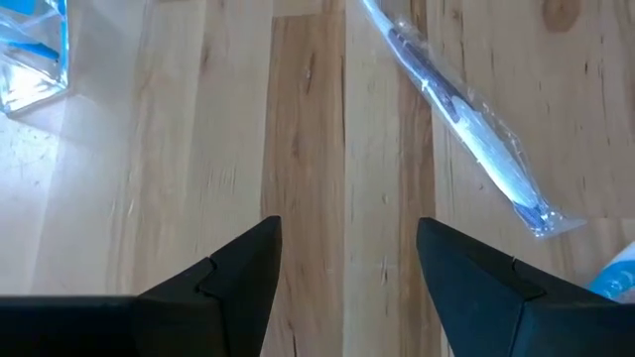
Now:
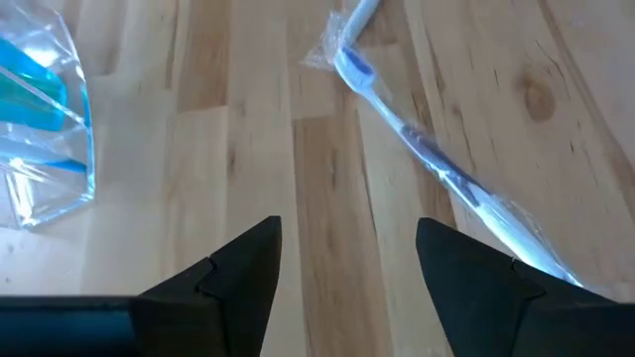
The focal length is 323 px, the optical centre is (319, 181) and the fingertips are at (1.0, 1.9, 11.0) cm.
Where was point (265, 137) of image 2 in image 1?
[243, 34]
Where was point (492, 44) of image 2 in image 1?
out of view
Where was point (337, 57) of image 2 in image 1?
out of view
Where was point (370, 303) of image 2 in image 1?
[328, 214]
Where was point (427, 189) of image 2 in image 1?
[407, 100]
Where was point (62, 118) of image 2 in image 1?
[35, 1]
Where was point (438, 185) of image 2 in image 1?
[419, 96]
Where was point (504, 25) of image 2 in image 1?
out of view
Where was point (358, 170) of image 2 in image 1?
[337, 74]
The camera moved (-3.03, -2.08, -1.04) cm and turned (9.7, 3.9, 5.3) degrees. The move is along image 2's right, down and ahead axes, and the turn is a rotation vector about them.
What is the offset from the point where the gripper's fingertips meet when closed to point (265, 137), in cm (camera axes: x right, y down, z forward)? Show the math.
Same point in image 1: (243, 34)
Lens distortion: small
Without the rotation = (243, 34) rotated by (-9.7, -3.9, -5.3) degrees = (214, 102)
Disparity in x = 214 - 265 = -51 px
Pixels from centre = 214 - 319 = -105 px
Depth = (focal length * move right - pixels from centre * move ahead) / disparity = (323 * (-3.03) - (-105) * (-1.04)) / (-51) = (-978.69 - 109.2) / (-51) = -1087.89 / (-51) = 21.3 cm
Right of the camera = (x - centre x) * depth / focal length = (265 - 319) * 21.3 / 323 = -3.6 cm
Down from the camera = (y - centre y) * depth / focal length = (137 - 181) * 21.3 / 323 = -2.9 cm
From the fingertips = (right, down, depth) - fingertips = (-3.6, -2.9, 21.3) - (1.0, 1.9, 11.0) = (-4.6, -4.8, 10.3) cm
Would the fingertips close on that exact spot? no
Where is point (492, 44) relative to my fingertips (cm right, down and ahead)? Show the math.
Same point in image 1: out of view, so can't triangulate
Depth: about 21.3 cm
Right of the camera: about 11.6 cm
Down from the camera: about -9.2 cm
From the fingertips = (right, down, depth) - fingertips = (11.6, -9.2, 21.3) - (1.0, 1.9, 11.0) = (10.6, -11.1, 10.3) cm
Would the fingertips close on that exact spot? no
